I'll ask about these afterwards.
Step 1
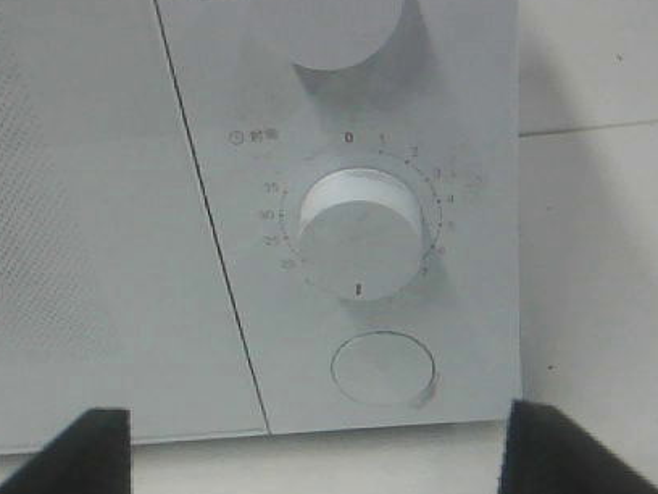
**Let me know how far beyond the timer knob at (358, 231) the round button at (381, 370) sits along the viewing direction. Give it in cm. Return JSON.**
{"value_cm": 5}

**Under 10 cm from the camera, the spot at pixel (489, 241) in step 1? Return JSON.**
{"value": false}

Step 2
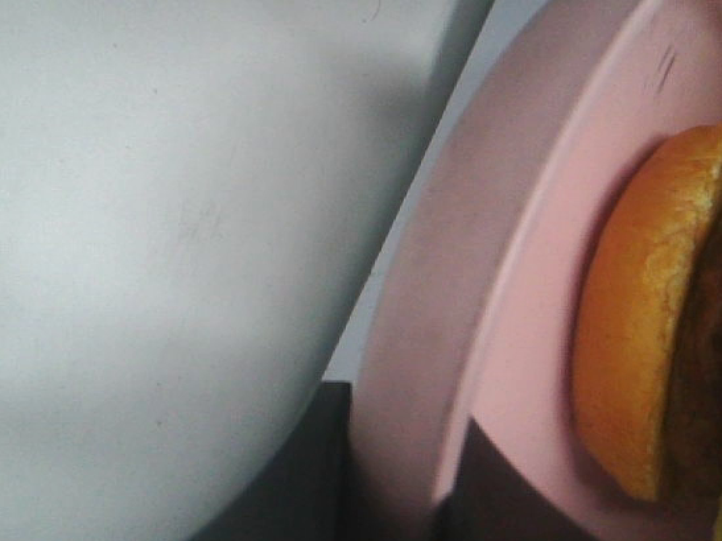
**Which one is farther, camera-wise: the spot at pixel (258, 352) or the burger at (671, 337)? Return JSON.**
{"value": "spot at pixel (258, 352)"}

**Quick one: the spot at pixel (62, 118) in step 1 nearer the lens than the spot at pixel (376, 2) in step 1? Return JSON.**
{"value": false}

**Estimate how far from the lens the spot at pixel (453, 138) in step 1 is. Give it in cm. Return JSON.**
{"value_cm": 23}

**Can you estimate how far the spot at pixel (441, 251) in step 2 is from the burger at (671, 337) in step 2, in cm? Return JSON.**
{"value_cm": 8}

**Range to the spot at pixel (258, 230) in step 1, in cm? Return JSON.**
{"value_cm": 25}

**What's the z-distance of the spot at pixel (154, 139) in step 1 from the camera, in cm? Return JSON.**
{"value_cm": 24}

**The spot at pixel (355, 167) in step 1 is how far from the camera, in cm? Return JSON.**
{"value_cm": 24}

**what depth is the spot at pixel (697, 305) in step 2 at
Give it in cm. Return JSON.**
{"value_cm": 14}

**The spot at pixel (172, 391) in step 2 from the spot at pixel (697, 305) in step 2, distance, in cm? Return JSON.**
{"value_cm": 14}

